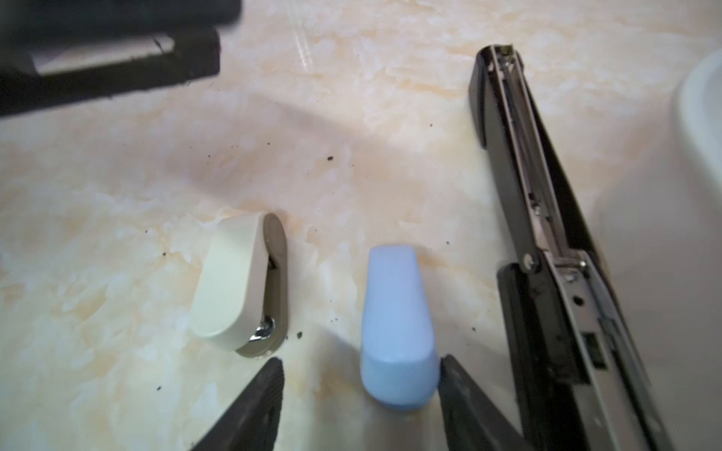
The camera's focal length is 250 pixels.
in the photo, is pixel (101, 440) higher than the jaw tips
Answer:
no
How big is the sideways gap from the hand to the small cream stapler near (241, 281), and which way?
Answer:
left: 2 inches
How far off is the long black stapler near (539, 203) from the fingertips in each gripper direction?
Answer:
right: 3 inches, up: 2 inches and forward: 2 inches
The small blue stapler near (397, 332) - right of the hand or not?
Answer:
yes
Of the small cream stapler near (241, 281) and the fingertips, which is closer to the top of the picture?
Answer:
the small cream stapler near (241, 281)
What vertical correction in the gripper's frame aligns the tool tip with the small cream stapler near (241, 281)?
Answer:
up: 1 inch
